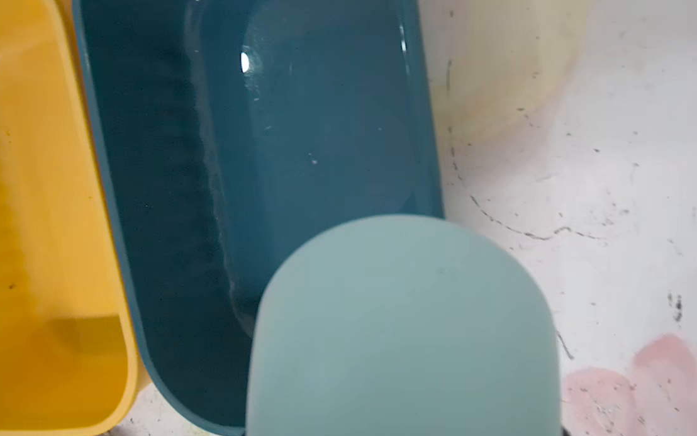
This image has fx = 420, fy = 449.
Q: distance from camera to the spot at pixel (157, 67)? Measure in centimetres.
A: 24.6cm.
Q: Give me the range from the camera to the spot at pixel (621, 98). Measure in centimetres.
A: 19.1cm.
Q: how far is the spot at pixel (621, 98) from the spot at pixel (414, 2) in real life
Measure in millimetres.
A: 115mm.
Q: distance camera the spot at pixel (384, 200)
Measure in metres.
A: 0.236m.
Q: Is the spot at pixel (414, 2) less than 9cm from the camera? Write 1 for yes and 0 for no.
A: 0
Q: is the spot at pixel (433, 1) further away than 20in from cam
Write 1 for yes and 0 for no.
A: 0
